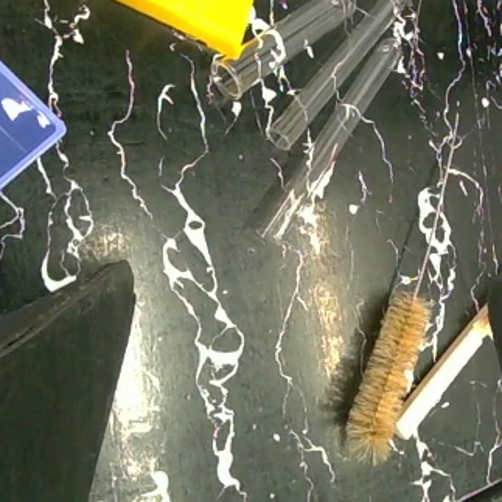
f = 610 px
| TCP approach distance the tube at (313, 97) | 18.8cm. |
